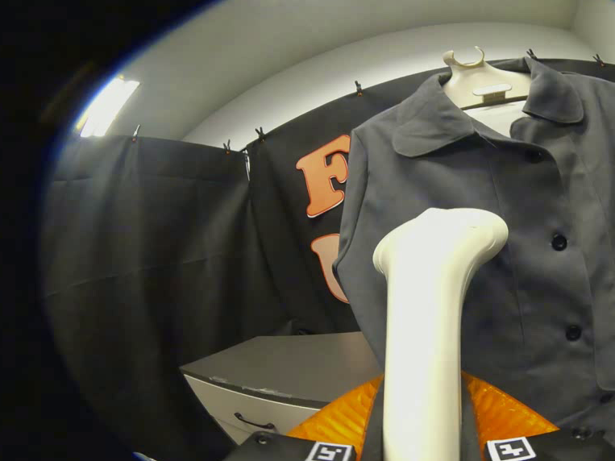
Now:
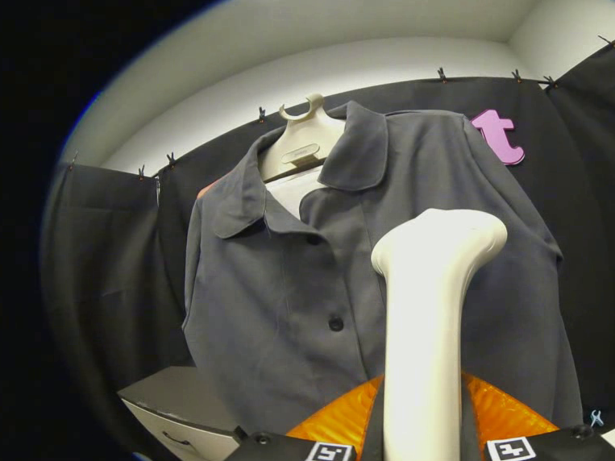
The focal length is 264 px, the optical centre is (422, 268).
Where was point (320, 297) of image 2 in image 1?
[540, 215]
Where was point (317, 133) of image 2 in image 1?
[494, 77]
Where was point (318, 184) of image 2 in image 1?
[523, 114]
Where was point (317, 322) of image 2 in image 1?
[537, 241]
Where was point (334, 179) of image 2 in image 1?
[542, 110]
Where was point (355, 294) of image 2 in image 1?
[576, 212]
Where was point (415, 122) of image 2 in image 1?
[585, 81]
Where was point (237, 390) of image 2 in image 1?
hidden
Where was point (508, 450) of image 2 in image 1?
on the gripper
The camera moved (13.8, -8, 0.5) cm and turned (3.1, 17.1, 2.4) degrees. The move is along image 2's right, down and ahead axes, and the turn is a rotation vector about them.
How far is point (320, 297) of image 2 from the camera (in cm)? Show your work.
In image 1: (540, 215)
Lens distortion: too large to triangulate
Estimated depth ≈ 24.3 cm
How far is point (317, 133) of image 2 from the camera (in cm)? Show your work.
In image 1: (494, 77)
Lens distortion: too large to triangulate
Estimated depth ≈ 27.3 cm
